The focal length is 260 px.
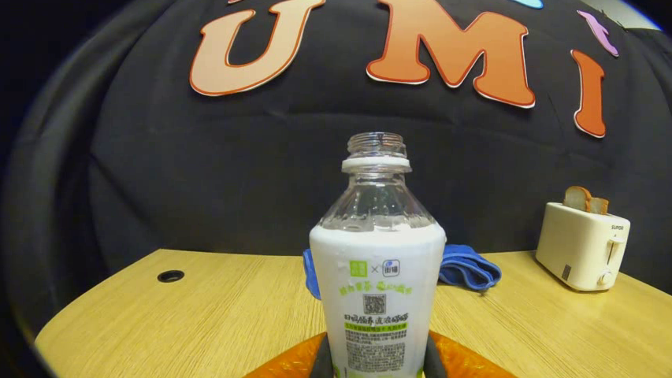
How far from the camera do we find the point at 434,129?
0.401 metres

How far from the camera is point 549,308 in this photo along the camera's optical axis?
0.215 meters

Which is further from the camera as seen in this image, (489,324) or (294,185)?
(294,185)

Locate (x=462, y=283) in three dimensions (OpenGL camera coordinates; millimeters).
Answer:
(183, -152, -308)

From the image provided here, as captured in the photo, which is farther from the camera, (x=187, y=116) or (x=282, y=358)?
(x=187, y=116)

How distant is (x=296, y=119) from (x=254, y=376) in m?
0.404

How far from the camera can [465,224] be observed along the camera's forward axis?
0.441m

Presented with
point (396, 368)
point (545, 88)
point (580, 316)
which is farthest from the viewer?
point (545, 88)

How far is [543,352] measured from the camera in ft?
0.440

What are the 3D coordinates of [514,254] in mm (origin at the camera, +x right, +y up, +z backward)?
(391, -153, -436)

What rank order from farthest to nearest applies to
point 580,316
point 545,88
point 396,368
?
point 545,88, point 580,316, point 396,368

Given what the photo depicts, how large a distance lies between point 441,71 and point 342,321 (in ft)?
1.489

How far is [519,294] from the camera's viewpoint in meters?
0.267

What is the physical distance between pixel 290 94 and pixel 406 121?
0.204 m

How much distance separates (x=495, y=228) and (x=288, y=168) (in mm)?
432

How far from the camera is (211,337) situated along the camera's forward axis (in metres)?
0.207

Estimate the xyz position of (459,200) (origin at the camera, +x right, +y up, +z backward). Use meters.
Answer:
(0.229, -0.019, -0.429)

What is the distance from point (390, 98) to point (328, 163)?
163mm

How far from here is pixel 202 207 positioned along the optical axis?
449 mm

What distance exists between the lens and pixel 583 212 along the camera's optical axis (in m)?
0.278

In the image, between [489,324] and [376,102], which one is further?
[376,102]

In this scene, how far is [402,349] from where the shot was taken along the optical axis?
7.9 centimetres

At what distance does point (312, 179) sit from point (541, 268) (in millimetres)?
495
